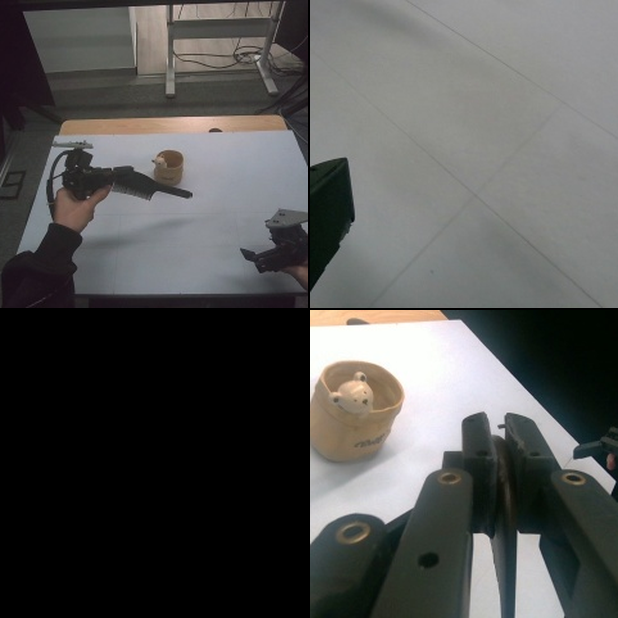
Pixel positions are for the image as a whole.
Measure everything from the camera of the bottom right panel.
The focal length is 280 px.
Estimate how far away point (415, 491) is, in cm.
32.3
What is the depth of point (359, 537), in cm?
6.1
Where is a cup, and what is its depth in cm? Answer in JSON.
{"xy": [354, 417], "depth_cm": 24.2}
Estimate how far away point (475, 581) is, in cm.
29.9
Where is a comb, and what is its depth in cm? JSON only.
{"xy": [503, 508], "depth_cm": 9.3}
